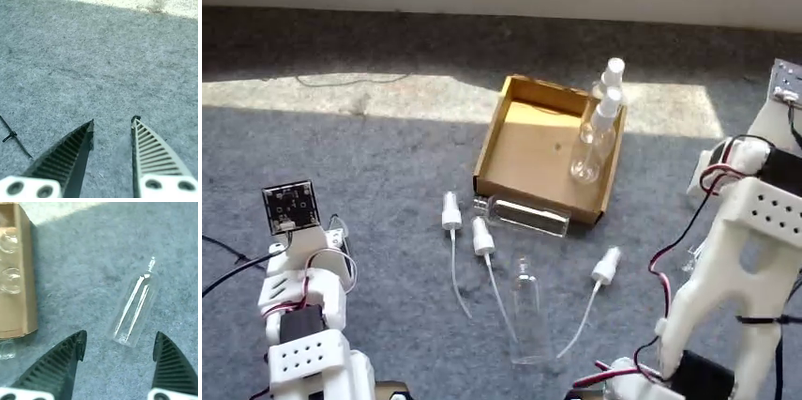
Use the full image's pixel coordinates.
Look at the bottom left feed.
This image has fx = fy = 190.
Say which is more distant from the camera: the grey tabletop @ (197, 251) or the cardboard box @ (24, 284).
The grey tabletop.
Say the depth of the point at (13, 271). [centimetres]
It's roughly 25.3 centimetres from the lens.
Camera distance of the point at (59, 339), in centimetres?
Somewhere near 25.0 centimetres.
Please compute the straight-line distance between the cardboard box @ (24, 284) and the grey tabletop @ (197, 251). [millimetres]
About 224 millimetres apart.
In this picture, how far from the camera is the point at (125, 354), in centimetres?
It's about 24.8 centimetres away.
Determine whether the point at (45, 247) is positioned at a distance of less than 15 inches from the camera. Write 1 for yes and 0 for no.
1
